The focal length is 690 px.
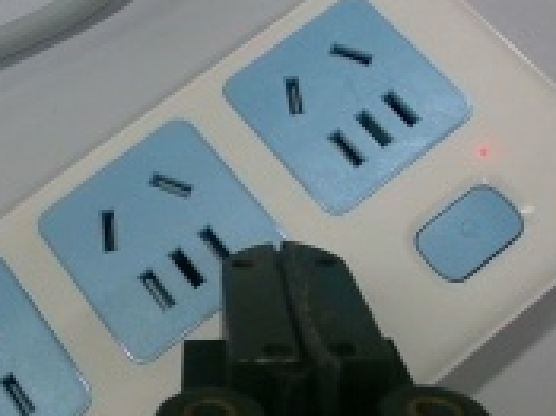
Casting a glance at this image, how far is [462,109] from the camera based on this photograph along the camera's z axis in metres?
0.130

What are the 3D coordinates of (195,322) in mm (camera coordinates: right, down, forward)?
(-14, 19, 115)

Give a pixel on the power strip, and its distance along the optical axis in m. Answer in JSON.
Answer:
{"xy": [185, 271], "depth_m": 0.119}

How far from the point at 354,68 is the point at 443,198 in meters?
0.030

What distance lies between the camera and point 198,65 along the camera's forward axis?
6.69 inches

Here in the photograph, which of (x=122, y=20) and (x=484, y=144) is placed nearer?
(x=484, y=144)

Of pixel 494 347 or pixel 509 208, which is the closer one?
pixel 509 208

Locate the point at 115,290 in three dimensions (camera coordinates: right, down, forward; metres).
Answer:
(-0.028, 0.014, 0.117)

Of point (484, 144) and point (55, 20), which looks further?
point (55, 20)

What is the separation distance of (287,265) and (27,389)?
0.052 metres

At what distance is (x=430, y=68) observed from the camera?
0.133 m

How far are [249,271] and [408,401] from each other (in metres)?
0.029

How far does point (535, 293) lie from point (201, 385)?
0.064 meters

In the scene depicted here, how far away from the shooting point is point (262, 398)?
2.98 inches

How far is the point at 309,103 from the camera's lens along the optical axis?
0.428ft

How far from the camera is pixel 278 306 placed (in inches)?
3.36

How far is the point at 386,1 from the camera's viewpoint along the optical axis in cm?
13.9

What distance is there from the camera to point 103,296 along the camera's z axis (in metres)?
0.117
